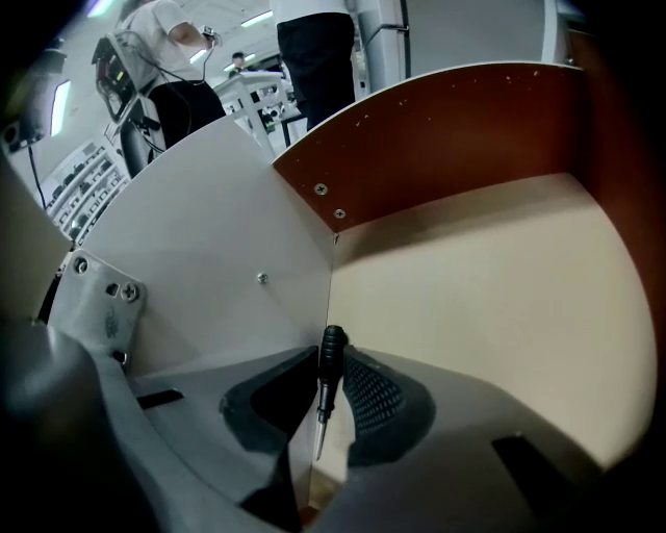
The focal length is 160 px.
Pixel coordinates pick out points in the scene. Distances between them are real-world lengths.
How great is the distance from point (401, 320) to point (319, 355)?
0.063 m

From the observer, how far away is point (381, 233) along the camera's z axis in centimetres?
13.3

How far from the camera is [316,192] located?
0.126m

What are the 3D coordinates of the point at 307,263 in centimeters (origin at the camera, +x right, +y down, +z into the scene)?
(-1.8, -0.4, 11.8)

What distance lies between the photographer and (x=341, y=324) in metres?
0.116

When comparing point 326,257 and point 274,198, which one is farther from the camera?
point 326,257

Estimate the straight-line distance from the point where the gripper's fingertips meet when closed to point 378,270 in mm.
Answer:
69

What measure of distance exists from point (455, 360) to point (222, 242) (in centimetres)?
13.8

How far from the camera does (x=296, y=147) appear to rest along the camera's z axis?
97mm

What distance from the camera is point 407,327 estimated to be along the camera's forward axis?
3.53 inches

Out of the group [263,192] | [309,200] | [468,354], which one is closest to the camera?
[468,354]

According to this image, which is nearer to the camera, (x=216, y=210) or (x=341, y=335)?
(x=216, y=210)

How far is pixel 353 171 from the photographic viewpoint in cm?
10.8

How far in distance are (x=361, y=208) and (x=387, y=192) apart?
27 mm

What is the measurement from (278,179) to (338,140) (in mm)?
55

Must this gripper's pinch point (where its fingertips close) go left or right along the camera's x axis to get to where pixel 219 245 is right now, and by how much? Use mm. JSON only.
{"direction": "left", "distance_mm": 48}

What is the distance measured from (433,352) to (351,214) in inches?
4.97

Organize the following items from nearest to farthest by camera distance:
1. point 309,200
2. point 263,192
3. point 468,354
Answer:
point 468,354, point 263,192, point 309,200

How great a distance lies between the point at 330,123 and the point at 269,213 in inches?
2.90

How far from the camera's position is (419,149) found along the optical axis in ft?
0.282

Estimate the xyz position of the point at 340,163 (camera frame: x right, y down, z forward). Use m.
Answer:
(0.007, -0.079, 0.105)

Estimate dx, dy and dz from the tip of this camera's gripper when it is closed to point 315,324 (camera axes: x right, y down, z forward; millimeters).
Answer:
(-4, -13, 4)

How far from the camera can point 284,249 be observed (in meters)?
0.103

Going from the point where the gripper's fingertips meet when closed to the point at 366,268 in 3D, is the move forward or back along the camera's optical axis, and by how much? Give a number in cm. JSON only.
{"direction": "forward", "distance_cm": 2.0}

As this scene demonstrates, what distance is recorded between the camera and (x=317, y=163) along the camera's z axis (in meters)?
0.106

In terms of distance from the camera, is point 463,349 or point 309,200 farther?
point 309,200

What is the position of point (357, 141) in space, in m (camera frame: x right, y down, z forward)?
(0.018, -0.088, 0.089)
